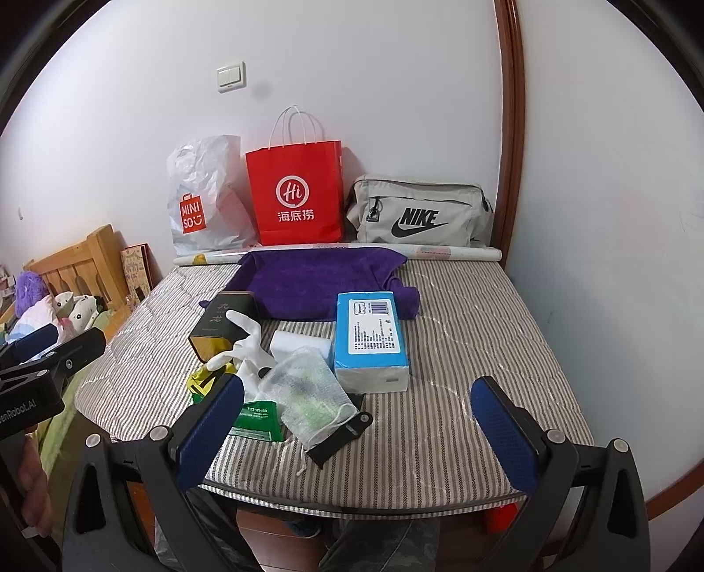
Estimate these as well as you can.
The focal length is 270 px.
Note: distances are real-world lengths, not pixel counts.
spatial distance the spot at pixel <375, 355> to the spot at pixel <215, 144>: 63.4 centimetres.
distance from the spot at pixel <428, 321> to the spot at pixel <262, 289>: 34.1 centimetres.
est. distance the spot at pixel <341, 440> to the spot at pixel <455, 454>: 13.8 centimetres.
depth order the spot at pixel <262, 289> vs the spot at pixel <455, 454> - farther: The spot at pixel <262, 289>.
